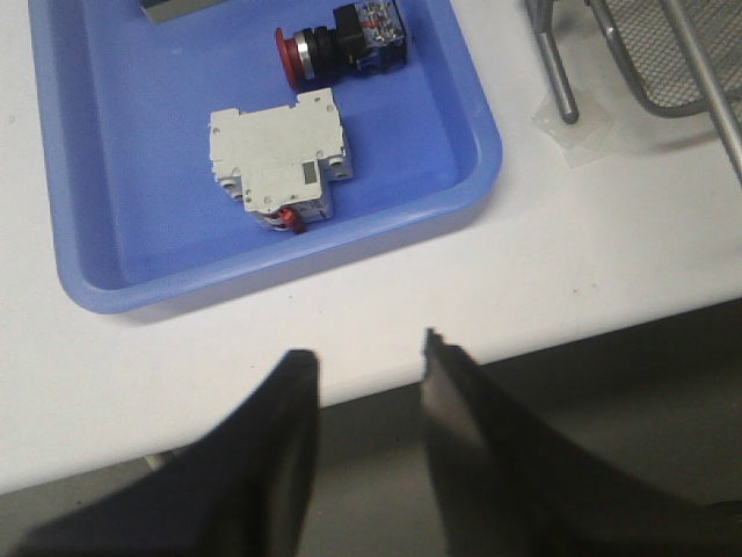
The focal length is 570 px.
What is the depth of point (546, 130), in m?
0.339
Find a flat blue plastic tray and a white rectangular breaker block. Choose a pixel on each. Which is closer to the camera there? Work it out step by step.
Flat blue plastic tray: at (138, 163), depth: about 36.4 cm
White rectangular breaker block: at (278, 163), depth: about 31.3 cm
Comparison: 31.3 < 36.4
Answer: white rectangular breaker block
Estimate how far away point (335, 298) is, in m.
0.329
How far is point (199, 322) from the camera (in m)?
0.335
